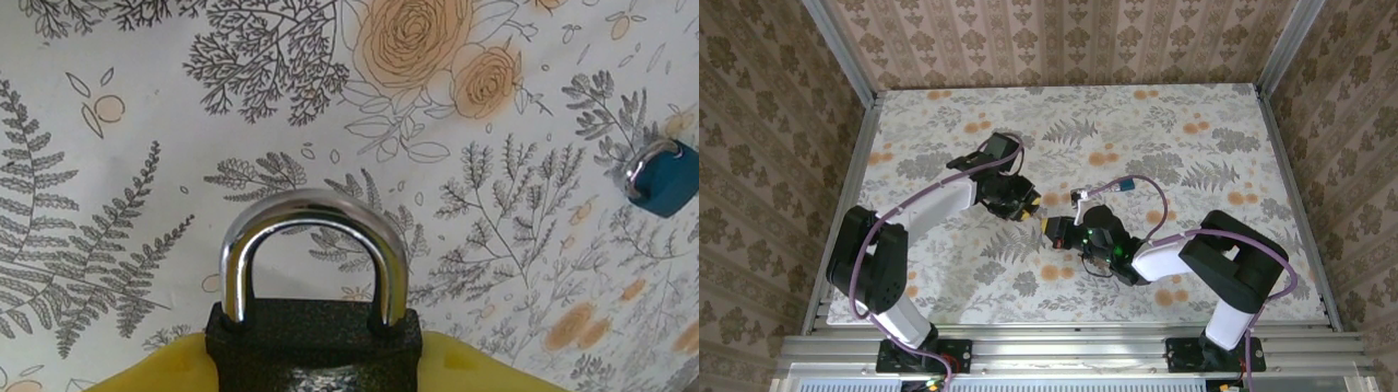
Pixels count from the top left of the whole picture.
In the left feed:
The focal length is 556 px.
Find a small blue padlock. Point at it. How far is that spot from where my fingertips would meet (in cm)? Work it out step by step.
Where the fingertips would meet: pixel (322, 366), depth ~ 9.4 cm
Small blue padlock: pixel (665, 177), depth ~ 27.0 cm
Ahead = object depth - fingertip depth = 27.0 - 9.4 = 17.6 cm
Right of the fingertips ~ 17.2 cm
Down from the fingertips ~ -2.8 cm
Distance = sqrt(ahead**2 + right**2 + down**2) = sqrt(17.6**2 + 17.2**2 + (-2.8)**2) = 24.8 cm
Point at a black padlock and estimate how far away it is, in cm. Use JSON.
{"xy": [314, 383], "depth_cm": 8.2}
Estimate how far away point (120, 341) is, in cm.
17.8
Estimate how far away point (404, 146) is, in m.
0.191
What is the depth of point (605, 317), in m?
0.362
